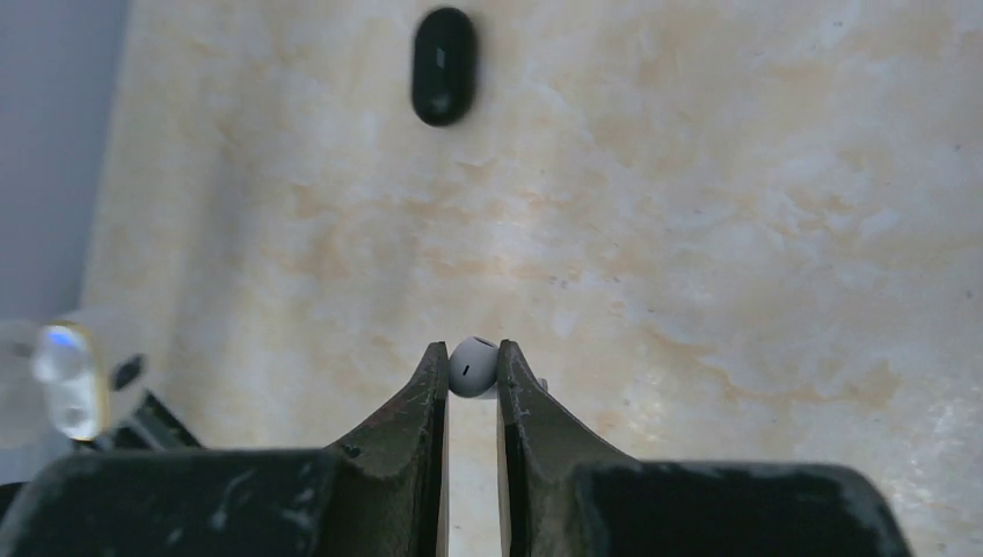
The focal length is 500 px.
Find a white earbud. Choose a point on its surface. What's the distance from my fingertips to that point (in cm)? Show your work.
Where the fingertips would meet: at (478, 351), depth ≈ 14.9 cm
White earbud: at (475, 353), depth ≈ 14.4 cm
Ahead = object depth - fingertip depth = 14.4 - 14.9 = -0.5 cm
Right of the fingertips ≈ -0.1 cm
Down from the fingertips ≈ 0.0 cm
Straight-line distance = √(ahead² + right² + down²) = √((-0.5)² + (-0.1)² + 0.0²) = 0.5 cm
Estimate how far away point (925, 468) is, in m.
0.19
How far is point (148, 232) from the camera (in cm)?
48.7
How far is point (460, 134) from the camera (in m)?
0.30
